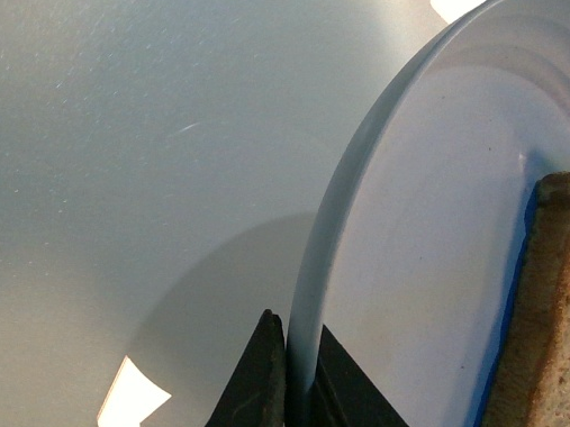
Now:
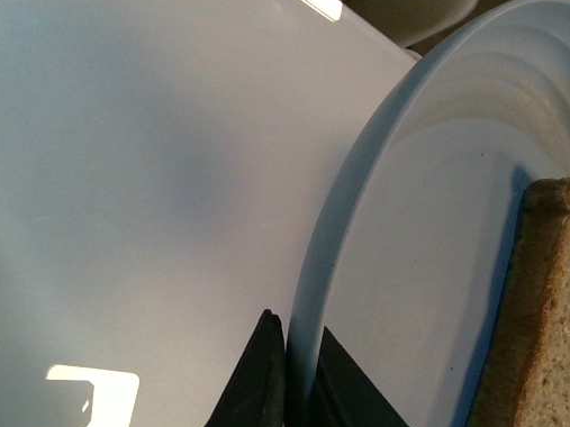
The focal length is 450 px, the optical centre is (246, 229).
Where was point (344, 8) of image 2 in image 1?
out of view
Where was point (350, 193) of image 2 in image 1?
moved
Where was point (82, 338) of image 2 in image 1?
out of view
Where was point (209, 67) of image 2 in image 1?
out of view
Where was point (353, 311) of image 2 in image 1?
moved
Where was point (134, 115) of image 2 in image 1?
hidden
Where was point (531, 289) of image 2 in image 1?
moved
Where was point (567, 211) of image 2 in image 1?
moved
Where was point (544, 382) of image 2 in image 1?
moved
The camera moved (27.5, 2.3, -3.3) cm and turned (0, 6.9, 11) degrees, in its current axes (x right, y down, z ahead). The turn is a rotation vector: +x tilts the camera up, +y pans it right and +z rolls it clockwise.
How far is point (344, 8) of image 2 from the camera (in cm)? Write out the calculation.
In image 1: out of view, so can't triangulate
Estimated depth ~ 56.0 cm
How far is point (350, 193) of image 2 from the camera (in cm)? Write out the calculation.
In image 1: it moved, so can't triangulate
Estimated depth ~ 8.6 cm
